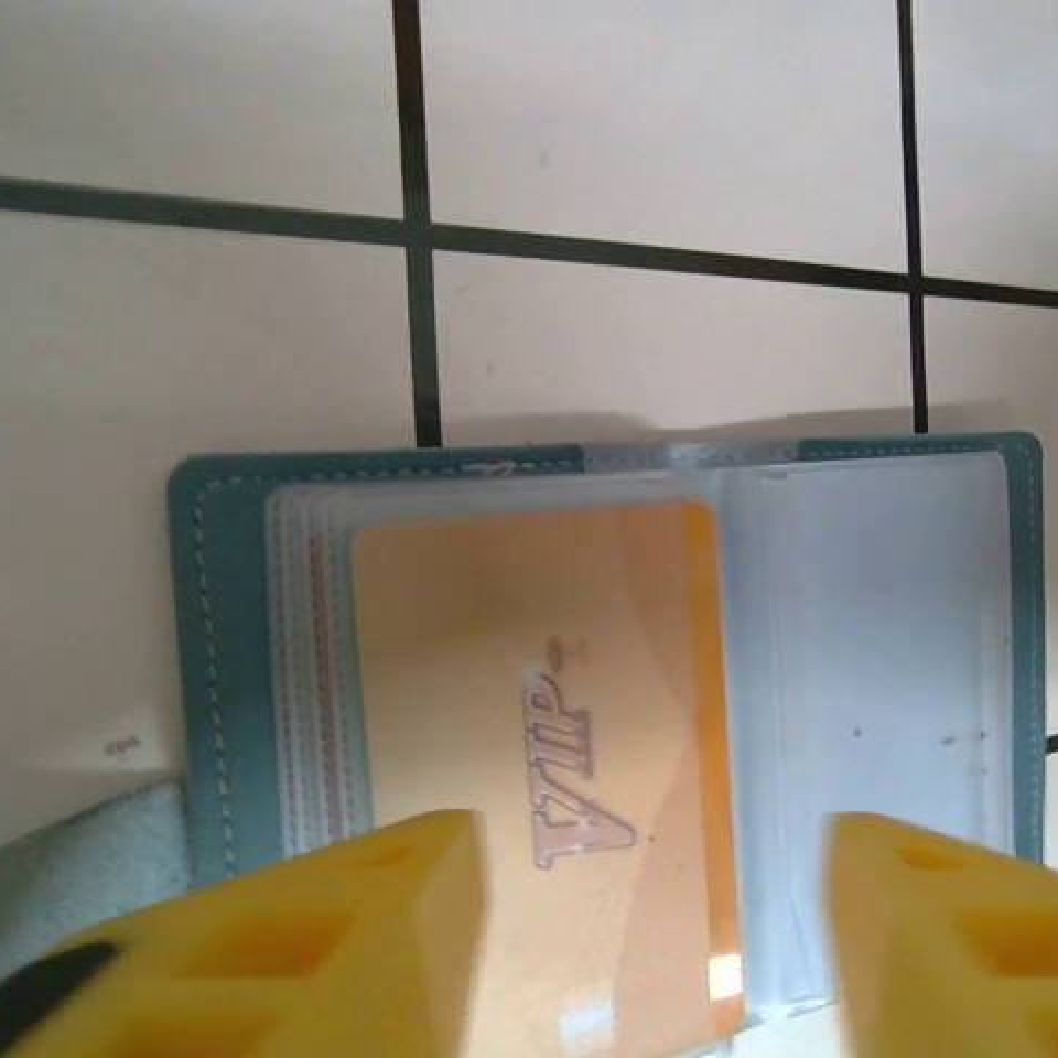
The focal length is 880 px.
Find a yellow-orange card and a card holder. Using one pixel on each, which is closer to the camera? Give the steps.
Yellow-orange card: pixel (541, 649), depth ≈ 12.8 cm
Card holder: pixel (878, 560), depth ≈ 16.0 cm
Compare the depths: 12.8 < 16.0
Closer: yellow-orange card
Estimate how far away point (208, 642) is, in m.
0.11
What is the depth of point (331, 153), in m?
0.12
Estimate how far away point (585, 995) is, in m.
0.13
